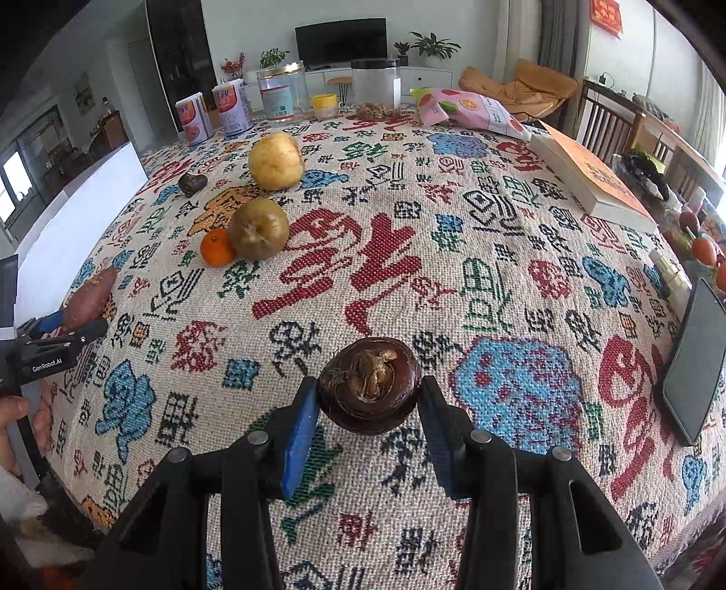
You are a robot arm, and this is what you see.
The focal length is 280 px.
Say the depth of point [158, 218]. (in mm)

280 millimetres.

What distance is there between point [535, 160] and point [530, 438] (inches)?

14.9 inches.

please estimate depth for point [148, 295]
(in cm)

19.9 centimetres.

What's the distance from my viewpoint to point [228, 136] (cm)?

43.1 centimetres.

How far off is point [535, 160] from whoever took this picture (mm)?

310 millimetres.

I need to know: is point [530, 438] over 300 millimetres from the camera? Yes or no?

No.

